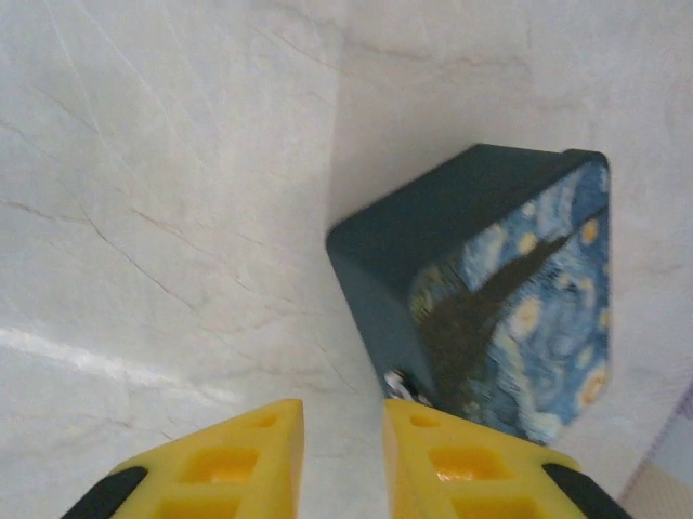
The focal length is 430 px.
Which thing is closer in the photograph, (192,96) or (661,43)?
(192,96)

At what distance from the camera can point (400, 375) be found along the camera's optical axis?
8.69 inches

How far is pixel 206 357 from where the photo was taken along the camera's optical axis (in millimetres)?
217

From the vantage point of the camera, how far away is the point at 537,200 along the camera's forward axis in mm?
185

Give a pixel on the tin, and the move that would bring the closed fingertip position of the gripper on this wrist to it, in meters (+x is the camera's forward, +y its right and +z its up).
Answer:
(487, 281), offset (0.093, 0.064, 0.026)

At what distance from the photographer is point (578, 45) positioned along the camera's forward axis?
27.5 cm

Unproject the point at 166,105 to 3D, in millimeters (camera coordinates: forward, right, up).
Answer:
(172, -71, 64)

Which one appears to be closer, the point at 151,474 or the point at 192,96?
the point at 151,474

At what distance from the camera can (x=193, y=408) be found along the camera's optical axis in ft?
0.73

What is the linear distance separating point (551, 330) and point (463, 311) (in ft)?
0.24

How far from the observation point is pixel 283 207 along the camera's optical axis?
0.693 ft

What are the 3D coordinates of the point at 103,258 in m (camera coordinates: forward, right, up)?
(0.179, -0.100, 0.001)

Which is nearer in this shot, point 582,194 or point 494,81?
point 582,194

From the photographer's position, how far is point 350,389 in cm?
27.3

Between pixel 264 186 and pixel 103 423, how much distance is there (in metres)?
0.14

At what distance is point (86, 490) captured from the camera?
208 mm

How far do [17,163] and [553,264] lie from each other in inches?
9.12

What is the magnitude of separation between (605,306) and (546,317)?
2.18 inches
